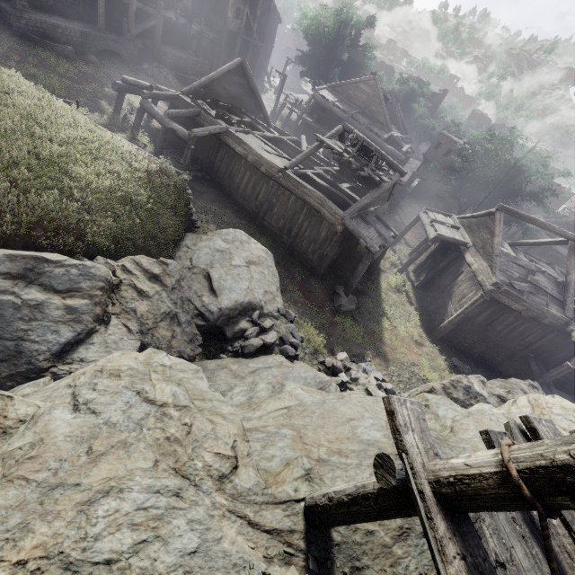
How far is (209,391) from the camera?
5.62 m

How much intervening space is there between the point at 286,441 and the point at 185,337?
4.45 metres

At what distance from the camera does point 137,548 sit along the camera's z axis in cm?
352

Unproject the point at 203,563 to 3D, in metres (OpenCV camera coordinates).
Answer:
(-1.06, 3.49, 3.63)

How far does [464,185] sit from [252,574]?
35940mm

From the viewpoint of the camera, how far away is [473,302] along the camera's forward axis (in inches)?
646

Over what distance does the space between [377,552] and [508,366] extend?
19376 mm

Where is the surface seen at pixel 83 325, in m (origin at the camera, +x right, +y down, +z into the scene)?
(-5.00, 0.93, 7.04)

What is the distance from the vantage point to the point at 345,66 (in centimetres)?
3909

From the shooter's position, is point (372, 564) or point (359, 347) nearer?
point (372, 564)

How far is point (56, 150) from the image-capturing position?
862cm

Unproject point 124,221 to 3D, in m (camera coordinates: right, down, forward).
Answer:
(-5.34, -2.16, 9.41)

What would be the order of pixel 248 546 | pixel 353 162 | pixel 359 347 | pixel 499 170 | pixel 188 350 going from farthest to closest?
pixel 499 170 > pixel 353 162 > pixel 359 347 > pixel 188 350 > pixel 248 546

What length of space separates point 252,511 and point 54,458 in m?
2.81

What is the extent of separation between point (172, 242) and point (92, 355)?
20.3 feet

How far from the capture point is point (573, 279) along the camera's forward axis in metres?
16.7

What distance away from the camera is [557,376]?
15.7m

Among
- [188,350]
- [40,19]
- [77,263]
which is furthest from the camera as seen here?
[40,19]

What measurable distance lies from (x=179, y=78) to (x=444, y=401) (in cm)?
3268

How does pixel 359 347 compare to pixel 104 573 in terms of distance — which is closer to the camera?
pixel 104 573

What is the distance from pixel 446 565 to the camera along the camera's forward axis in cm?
226

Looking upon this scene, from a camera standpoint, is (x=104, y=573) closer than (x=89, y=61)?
Yes

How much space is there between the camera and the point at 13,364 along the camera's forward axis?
6180mm
